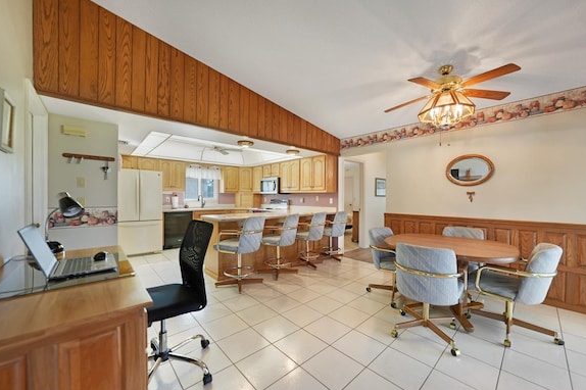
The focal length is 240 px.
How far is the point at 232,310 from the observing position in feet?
8.39

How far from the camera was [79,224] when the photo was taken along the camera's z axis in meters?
3.05

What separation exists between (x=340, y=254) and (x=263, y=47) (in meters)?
3.65

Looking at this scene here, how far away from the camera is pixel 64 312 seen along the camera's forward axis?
2.92 feet

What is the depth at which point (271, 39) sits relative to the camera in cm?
238

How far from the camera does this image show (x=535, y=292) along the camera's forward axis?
1.82m

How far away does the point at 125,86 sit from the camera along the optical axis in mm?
2545

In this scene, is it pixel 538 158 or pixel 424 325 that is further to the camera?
pixel 538 158

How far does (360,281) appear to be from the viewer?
11.1 feet

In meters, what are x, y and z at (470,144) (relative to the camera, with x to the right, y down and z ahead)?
(2.45, -0.69, 3.26)

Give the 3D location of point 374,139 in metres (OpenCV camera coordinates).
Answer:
(1.49, -1.00, 4.38)

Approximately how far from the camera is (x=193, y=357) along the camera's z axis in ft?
6.00

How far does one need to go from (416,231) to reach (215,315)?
10.2 feet

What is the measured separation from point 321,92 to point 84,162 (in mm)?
3073

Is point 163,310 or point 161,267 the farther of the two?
point 161,267

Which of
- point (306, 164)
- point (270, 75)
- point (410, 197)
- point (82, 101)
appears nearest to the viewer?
point (82, 101)

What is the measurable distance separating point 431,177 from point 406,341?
8.30ft

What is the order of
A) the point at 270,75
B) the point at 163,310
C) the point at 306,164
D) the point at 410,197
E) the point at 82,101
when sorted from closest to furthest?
the point at 163,310 < the point at 82,101 < the point at 270,75 < the point at 410,197 < the point at 306,164

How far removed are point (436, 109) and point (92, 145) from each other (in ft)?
12.8

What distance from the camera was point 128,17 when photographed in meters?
2.49

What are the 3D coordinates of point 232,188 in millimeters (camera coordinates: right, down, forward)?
(-1707, -175, 7046)

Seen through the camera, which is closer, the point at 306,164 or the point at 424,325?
the point at 424,325

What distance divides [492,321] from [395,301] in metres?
0.90
